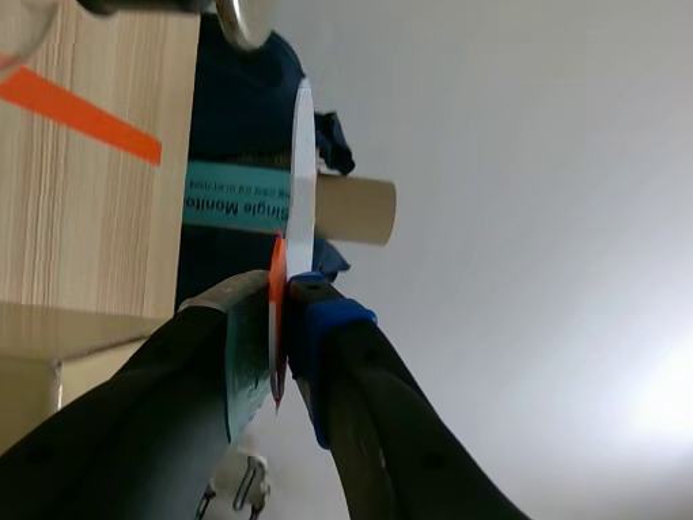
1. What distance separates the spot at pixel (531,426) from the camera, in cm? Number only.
180.1
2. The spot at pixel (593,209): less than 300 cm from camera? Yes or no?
yes
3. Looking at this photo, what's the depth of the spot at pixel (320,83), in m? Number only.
1.030
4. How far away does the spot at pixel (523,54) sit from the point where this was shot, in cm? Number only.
95.3
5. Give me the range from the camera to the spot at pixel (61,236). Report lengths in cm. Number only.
30.7
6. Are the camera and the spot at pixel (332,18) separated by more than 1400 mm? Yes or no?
no
